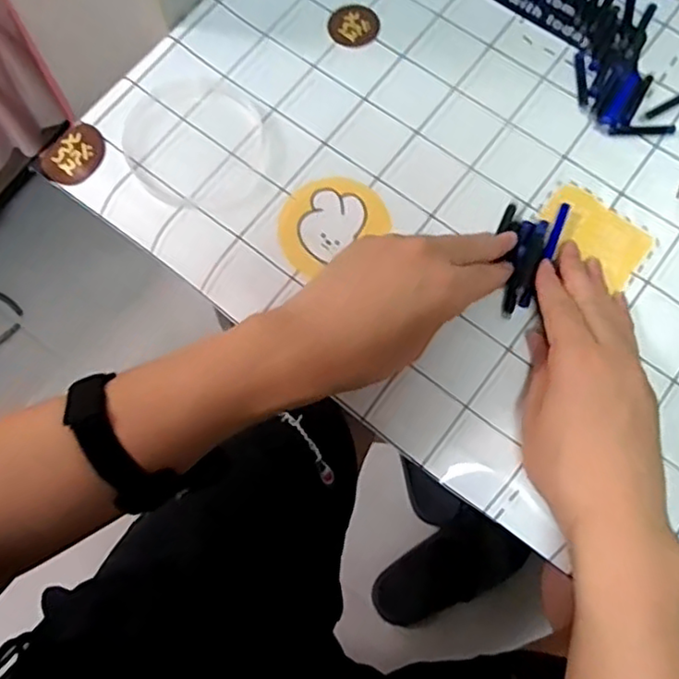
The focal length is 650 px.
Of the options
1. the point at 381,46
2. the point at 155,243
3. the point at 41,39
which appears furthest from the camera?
the point at 41,39

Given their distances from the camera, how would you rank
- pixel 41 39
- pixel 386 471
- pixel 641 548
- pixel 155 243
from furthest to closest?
pixel 41 39
pixel 386 471
pixel 155 243
pixel 641 548

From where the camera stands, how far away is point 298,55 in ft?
1.661

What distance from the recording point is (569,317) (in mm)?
402

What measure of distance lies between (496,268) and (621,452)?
13.3 centimetres

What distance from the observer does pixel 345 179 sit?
1.545 feet

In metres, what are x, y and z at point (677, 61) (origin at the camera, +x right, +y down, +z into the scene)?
(0.257, -0.212, 0.512)

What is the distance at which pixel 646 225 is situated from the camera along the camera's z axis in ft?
1.547

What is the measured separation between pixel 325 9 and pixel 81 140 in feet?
0.722

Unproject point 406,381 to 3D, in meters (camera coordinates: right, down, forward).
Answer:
(0.044, 0.027, 0.432)

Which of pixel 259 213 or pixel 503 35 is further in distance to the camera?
pixel 503 35

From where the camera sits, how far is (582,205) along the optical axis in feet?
1.550

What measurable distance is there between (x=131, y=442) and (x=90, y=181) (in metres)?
0.225

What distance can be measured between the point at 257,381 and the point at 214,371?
0.076 feet

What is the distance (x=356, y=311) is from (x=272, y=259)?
0.396ft

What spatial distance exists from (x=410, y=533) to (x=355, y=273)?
84.0 centimetres

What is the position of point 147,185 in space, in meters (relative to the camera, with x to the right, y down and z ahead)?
(-0.140, -0.112, 0.465)

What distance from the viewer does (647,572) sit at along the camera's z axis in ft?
1.108

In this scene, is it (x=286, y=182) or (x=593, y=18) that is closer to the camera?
(x=286, y=182)

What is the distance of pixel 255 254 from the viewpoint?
452mm

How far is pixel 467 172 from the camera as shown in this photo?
47.9 cm

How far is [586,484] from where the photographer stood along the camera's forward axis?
35.2 cm

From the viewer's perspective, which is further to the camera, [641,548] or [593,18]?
[593,18]
